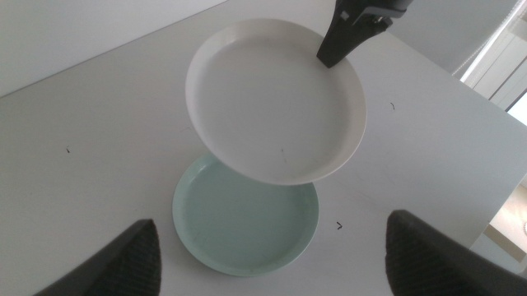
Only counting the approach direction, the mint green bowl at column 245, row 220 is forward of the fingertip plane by 33.5 centimetres.
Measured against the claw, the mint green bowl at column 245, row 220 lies left.
